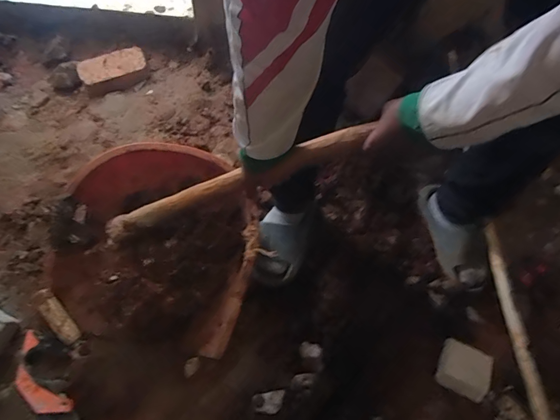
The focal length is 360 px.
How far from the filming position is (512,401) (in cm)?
68.2

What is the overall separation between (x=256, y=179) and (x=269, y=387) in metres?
0.426

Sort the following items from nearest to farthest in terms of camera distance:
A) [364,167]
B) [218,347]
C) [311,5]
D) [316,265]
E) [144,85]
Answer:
[311,5] < [218,347] < [316,265] < [364,167] < [144,85]

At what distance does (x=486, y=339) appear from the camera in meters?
0.773

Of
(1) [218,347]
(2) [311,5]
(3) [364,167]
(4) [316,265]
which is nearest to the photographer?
(2) [311,5]

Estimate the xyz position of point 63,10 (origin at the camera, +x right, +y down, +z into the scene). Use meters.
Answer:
(-0.665, -0.613, 1.091)

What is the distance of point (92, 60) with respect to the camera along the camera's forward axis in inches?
42.17

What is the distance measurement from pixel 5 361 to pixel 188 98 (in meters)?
0.769

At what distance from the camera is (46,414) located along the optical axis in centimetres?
63.4

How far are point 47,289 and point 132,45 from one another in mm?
787

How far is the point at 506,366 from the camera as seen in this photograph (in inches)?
28.89

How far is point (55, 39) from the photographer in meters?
1.113

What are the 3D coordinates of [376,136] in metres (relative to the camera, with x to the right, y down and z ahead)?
(0.126, -0.097, 0.471)

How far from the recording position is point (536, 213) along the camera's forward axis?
94.8cm

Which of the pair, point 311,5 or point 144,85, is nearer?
point 311,5

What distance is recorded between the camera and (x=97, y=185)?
29.79 inches

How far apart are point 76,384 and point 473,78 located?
755 millimetres

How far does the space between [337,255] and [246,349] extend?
28.2cm

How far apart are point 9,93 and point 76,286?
71.0 centimetres

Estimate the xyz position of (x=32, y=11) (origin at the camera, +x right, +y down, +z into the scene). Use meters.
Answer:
(-0.758, -0.606, 1.083)

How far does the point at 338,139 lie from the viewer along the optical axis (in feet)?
1.717

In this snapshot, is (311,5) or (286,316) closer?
(311,5)

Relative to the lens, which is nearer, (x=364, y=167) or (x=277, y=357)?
(x=277, y=357)
